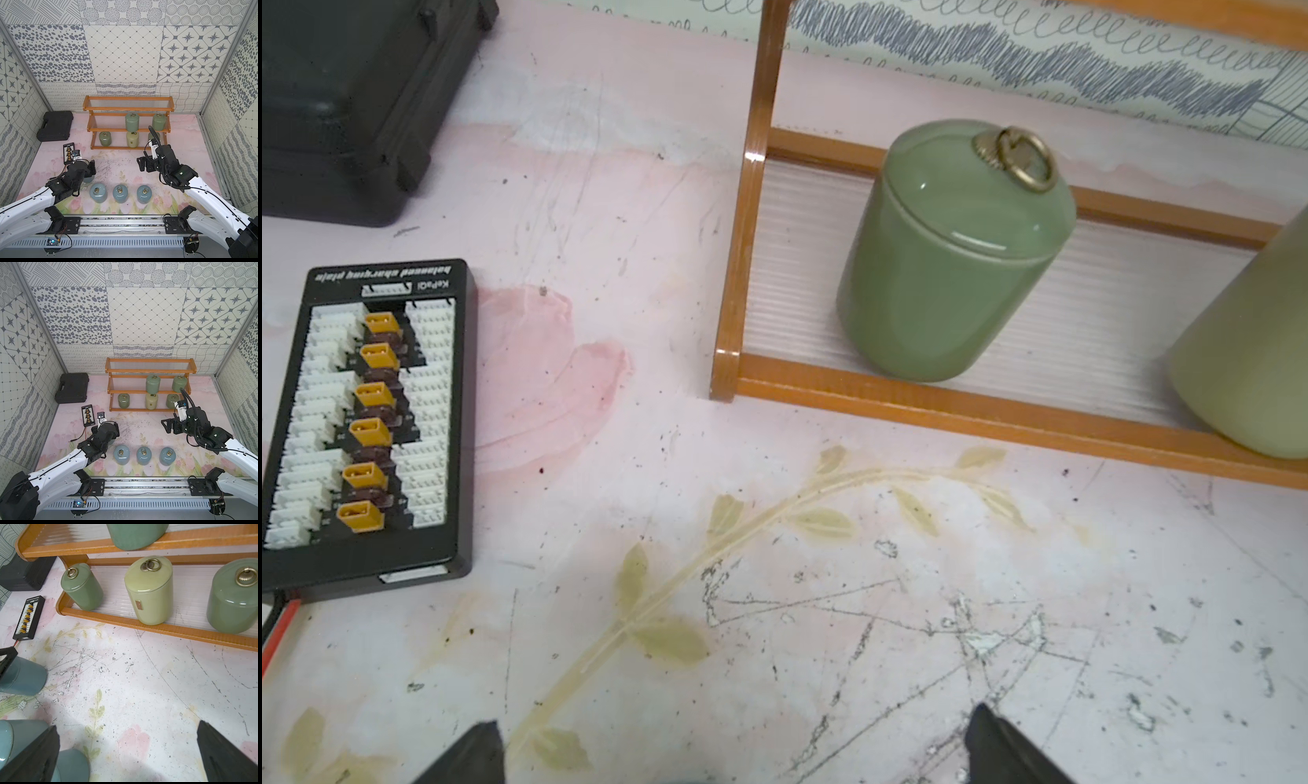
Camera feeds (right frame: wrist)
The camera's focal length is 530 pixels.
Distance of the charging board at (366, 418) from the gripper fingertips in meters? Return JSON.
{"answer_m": 0.195}

